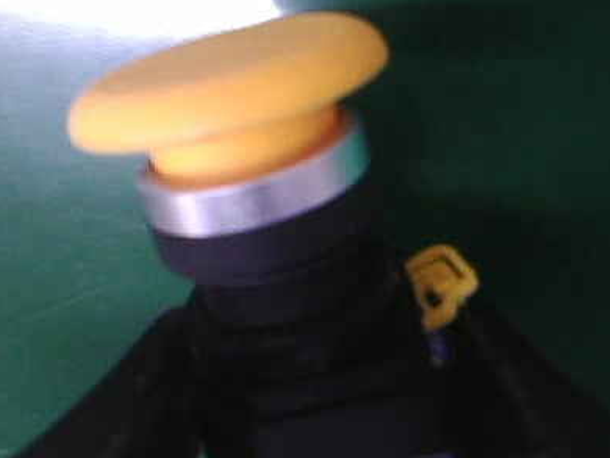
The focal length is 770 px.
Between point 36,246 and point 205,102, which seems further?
point 36,246

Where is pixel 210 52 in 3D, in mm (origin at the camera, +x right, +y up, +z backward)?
(-12, 22, -93)

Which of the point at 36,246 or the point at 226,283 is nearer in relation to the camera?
the point at 226,283

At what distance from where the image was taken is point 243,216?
0.290 ft

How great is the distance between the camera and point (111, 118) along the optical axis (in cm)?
8.7

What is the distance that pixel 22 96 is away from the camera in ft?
0.451

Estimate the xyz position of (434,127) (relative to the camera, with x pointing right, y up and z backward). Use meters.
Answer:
(0.023, 0.018, -0.138)

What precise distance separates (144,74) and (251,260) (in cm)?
2.6

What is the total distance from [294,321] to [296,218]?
0.013 m

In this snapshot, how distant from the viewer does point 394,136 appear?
13.9 centimetres

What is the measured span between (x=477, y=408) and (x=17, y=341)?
3.93 inches

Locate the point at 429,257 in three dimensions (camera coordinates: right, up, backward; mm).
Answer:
(19, -4, -117)

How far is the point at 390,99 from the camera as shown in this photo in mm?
137

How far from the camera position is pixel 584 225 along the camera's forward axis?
0.469 ft

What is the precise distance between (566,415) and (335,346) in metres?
0.027

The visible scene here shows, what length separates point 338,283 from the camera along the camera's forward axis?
95mm

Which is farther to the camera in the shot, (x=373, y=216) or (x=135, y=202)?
(x=135, y=202)

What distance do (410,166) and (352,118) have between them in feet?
0.151

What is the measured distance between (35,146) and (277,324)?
2.72 inches

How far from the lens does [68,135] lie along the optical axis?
0.455 ft

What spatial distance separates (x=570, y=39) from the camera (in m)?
0.132
